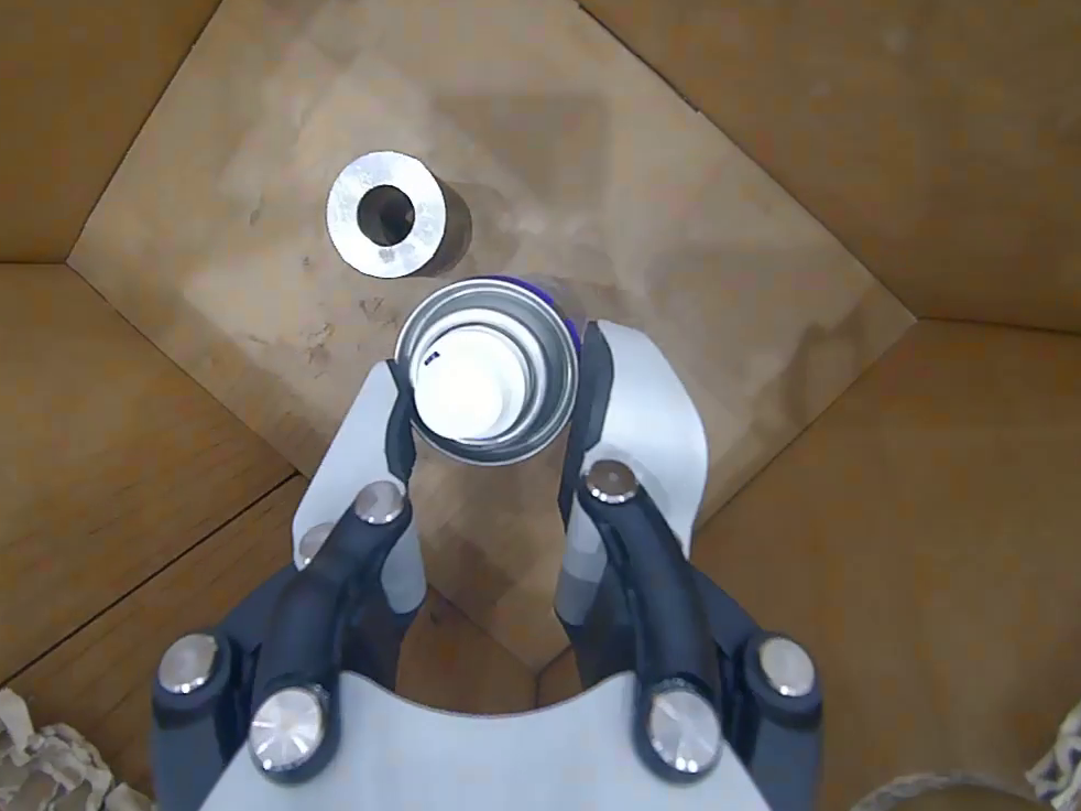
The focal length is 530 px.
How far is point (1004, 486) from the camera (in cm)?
11.9
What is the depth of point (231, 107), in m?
0.222
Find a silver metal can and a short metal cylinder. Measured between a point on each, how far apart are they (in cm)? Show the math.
Silver metal can: pixel (490, 360), depth ≈ 10.5 cm
Short metal cylinder: pixel (392, 219), depth ≈ 19.1 cm
Offset in the image plane ≈ 6.2 cm
Depth offset = 19.1 - 10.5 = 8.6 cm
Distance = sqrt(offset in the image plane^2 + depth offset^2) = sqrt(6.2^2 + 8.6^2) = 10.6 cm
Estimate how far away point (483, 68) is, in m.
0.206
